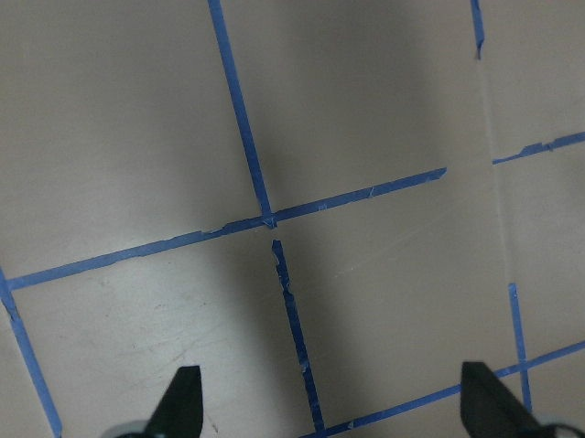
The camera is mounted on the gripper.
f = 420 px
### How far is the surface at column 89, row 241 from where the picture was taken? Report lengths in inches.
Approx. 14.9 in.

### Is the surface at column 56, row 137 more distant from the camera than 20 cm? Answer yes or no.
Yes.

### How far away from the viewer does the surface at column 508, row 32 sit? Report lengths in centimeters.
Approx. 42.0 cm.

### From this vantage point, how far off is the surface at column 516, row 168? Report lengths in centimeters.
Approx. 44.5 cm.

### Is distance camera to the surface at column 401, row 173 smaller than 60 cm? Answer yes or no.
Yes.

